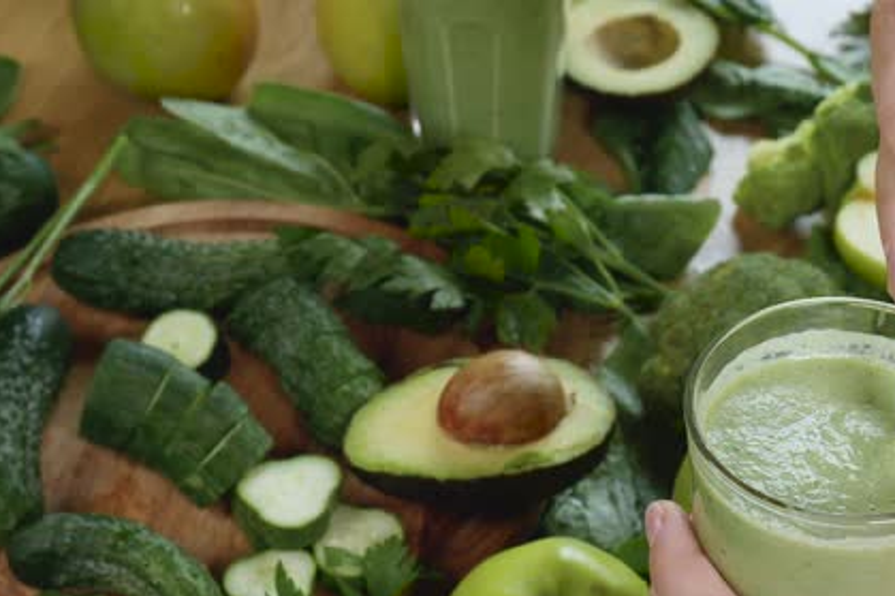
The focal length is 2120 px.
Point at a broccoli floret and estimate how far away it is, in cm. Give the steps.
Location: (718, 317)
Edges: (639, 383), (793, 259)
Apparent span = √((793 − 639)² + (383 − 259)²) = 198 px
Real span ≈ 7.5 cm
Depth = focal length × real span / apparent span = 2120 × 7.5 / 198 = 80.3 cm
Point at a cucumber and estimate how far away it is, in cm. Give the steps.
Location: (161, 272)
Edges: (52, 268), (289, 272)
Apparent span = √((289 − 52)² + (272 − 268)²) = 237 px
Real span ≈ 9.6 cm
Depth = focal length × real span / apparent span = 2120 × 9.6 / 237 = 85.9 cm
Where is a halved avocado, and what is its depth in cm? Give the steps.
Location: (475, 468)
Edges: (344, 449), (607, 441)
Apparent span = √((607 − 344)² + (449 − 441)²) = 263 px
Real span ≈ 9.6 cm
Depth = focal length × real span / apparent span = 2120 × 9.6 / 263 = 77.4 cm
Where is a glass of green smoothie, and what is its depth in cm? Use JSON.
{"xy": [840, 479], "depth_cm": 60.8}
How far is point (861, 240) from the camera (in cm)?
85.3
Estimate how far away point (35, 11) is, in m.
1.03
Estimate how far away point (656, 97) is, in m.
0.95
